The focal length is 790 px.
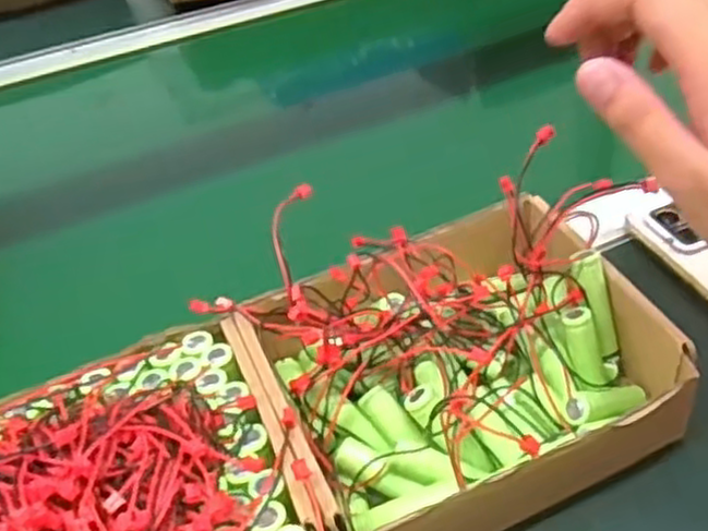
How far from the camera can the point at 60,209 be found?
807mm

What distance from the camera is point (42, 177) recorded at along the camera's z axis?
31.58 inches

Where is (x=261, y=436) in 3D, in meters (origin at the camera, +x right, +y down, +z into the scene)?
(-0.035, 0.069, 0.323)

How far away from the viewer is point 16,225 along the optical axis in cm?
77.9

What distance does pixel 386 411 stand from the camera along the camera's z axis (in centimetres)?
34.8

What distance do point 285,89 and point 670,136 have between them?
686mm

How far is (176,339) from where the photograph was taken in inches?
14.74

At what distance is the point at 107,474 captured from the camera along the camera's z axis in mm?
311

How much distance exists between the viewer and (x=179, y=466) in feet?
0.99

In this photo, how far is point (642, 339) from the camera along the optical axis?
0.34 meters

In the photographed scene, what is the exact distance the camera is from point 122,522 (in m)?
0.29

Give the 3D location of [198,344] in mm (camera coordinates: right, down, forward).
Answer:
(-67, 36, 371)

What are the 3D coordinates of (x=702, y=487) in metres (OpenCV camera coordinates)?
(0.151, 0.097, 0.319)
